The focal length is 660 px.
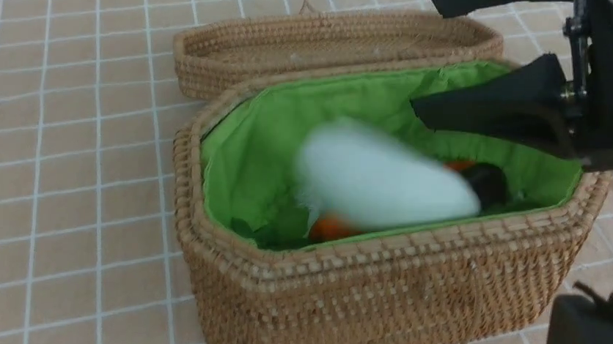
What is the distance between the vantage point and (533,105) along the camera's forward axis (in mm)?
309

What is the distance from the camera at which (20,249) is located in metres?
0.518

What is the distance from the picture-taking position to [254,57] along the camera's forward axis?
0.613 metres

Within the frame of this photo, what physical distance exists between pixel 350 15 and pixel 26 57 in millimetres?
322

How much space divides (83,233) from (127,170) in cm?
6.9

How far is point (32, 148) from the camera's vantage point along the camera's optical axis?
58.8 cm

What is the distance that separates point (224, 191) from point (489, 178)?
18.7 centimetres

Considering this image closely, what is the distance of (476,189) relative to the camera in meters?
0.461

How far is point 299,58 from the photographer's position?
557 millimetres

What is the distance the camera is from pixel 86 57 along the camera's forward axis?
2.202ft

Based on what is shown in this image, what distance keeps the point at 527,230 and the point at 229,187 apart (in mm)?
190

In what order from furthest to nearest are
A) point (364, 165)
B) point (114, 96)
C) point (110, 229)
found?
point (114, 96) > point (110, 229) > point (364, 165)

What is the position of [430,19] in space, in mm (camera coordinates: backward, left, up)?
(-606, -114, 141)

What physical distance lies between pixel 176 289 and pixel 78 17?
0.364 m

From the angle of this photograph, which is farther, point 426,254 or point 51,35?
point 51,35

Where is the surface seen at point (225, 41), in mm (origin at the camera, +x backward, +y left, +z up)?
(-613, 74, 120)

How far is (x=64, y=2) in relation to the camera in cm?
73.4

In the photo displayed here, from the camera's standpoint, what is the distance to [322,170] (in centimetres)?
44.6

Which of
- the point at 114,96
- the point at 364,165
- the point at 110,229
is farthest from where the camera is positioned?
the point at 114,96

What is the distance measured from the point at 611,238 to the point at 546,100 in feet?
0.898

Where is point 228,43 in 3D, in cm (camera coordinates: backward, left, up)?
(-61.5, 7.2, 11.8)

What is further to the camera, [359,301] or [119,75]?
[119,75]

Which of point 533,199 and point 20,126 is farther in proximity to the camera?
point 20,126
